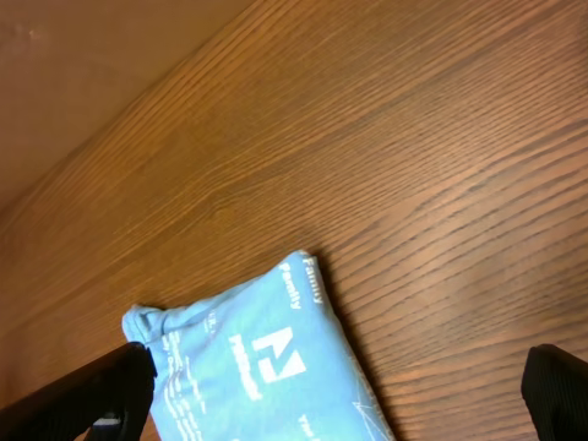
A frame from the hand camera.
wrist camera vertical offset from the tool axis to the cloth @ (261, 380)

194 millimeters down

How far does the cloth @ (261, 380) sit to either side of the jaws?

67 millimeters left

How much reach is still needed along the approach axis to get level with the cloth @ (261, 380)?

178 millimeters

